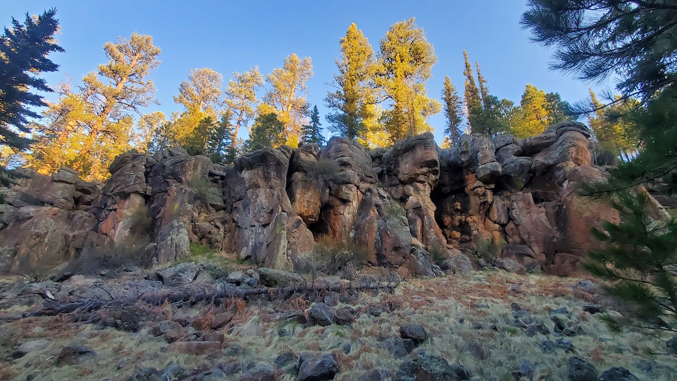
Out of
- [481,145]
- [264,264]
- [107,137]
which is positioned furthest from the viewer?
[107,137]

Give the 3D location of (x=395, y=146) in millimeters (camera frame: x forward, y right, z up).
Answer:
(19361, 3916, 2991)

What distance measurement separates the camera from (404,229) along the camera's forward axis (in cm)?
1476

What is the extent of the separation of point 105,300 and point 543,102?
1365 inches

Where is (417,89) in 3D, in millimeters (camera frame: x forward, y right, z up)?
(24507, 6913, 8761)

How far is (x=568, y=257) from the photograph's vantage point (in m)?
13.5

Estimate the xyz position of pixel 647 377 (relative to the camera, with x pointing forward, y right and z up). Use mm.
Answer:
(3181, 3532, -2129)

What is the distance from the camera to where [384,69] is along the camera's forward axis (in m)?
24.4

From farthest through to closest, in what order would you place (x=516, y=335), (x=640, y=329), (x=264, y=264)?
(x=264, y=264) > (x=516, y=335) > (x=640, y=329)

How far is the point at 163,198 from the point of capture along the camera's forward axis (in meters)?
16.8

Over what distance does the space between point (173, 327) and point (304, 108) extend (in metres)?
25.6

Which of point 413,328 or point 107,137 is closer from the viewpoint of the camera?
point 413,328

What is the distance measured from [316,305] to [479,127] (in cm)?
2364

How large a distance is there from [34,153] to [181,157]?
9.97 m

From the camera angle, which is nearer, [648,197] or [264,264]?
[648,197]

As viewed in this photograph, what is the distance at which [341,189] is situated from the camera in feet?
53.5

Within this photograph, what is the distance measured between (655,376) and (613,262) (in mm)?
1325

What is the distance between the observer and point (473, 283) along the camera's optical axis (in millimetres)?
11077

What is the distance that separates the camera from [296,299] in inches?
295

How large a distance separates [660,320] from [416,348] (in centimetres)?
291

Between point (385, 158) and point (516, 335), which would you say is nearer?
point (516, 335)

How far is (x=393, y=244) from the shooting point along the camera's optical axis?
14016mm

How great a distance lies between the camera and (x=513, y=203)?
1711cm
